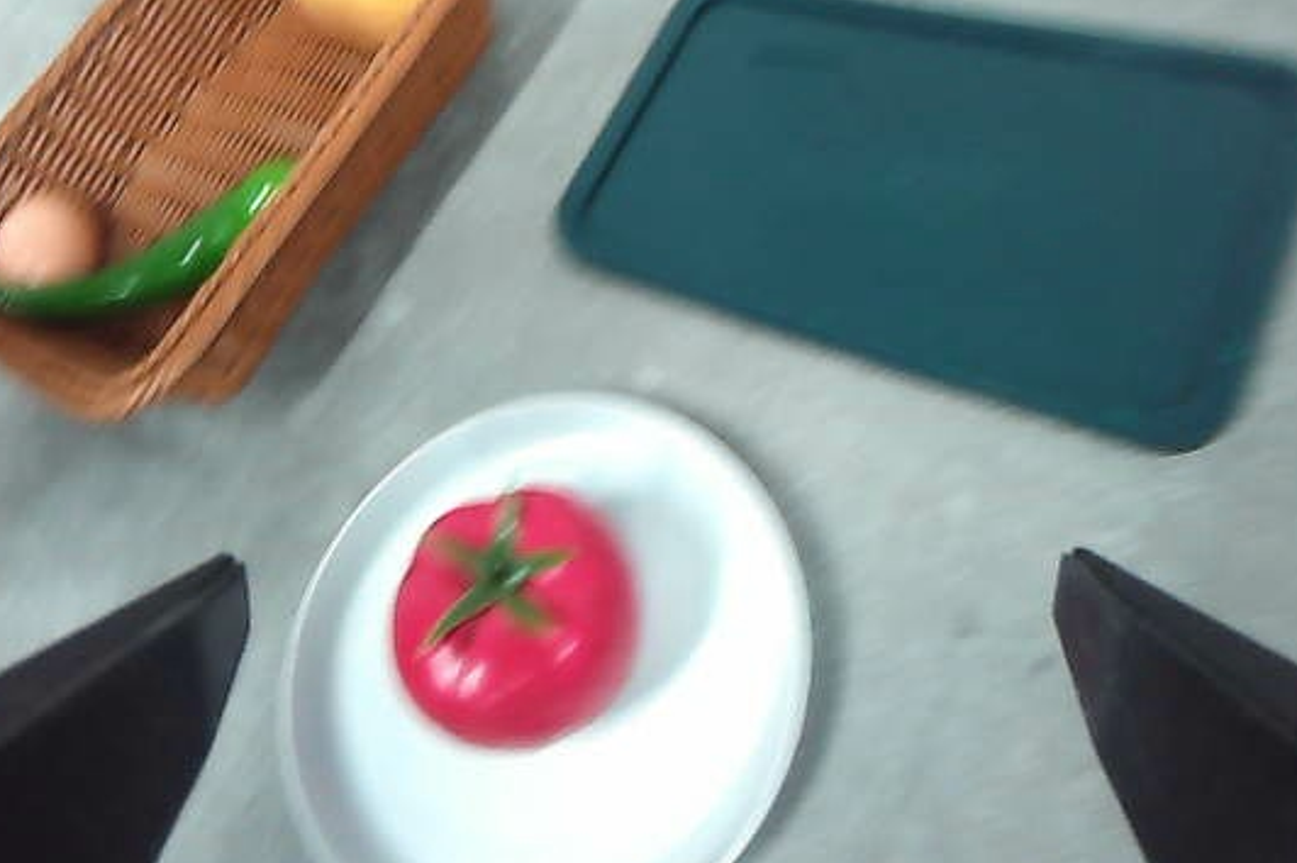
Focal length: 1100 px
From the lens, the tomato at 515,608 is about 0.326 m away.
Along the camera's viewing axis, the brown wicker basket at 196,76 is 0.572 m out.
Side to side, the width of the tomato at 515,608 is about 0.073 m.
